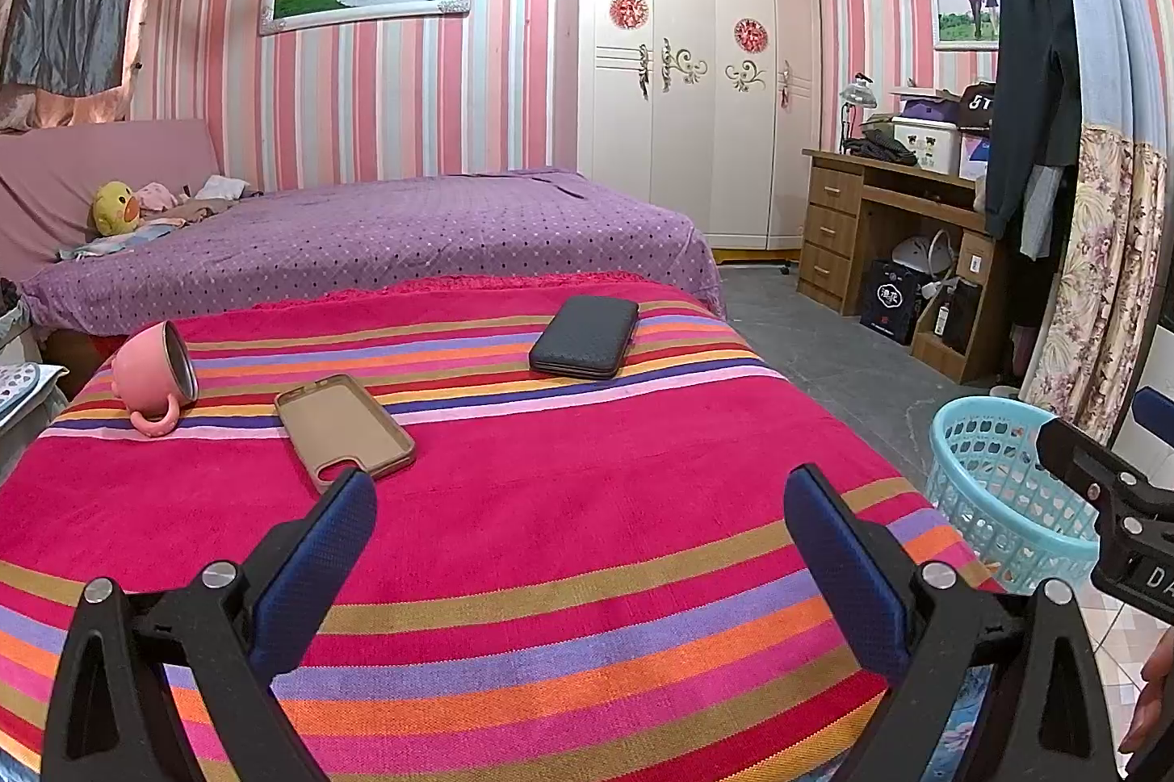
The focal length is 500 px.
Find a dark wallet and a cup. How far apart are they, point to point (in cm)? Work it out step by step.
Dark wallet: at (583, 338), depth ≈ 46.6 cm
Cup: at (155, 372), depth ≈ 30.5 cm
Offset across the image ≈ 35.8 cm
Depth offset = 46.6 - 30.5 = 16.1 cm
Total distance = √(offset across the image² + depth offset²) = √(35.8² + 16.1²) = 39.3 cm
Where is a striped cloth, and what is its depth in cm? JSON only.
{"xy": [545, 526], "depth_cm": 26.2}
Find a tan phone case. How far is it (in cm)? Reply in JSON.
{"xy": [344, 432], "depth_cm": 33.3}
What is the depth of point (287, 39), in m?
2.27
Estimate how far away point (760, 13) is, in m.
2.35
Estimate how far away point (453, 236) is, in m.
1.14
